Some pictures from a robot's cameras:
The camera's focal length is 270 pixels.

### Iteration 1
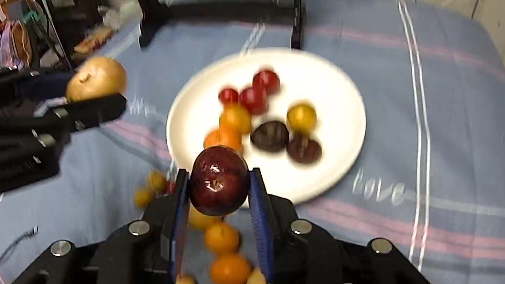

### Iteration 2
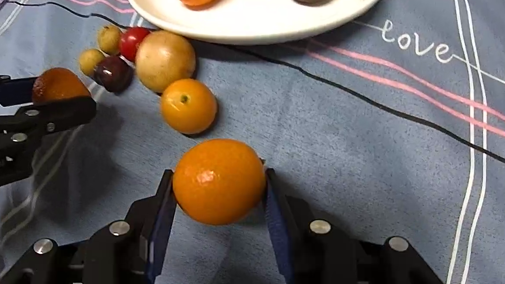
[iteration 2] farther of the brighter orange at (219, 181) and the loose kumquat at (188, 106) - the loose kumquat
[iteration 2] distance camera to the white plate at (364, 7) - 16 centimetres
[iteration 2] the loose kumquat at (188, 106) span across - 4 centimetres
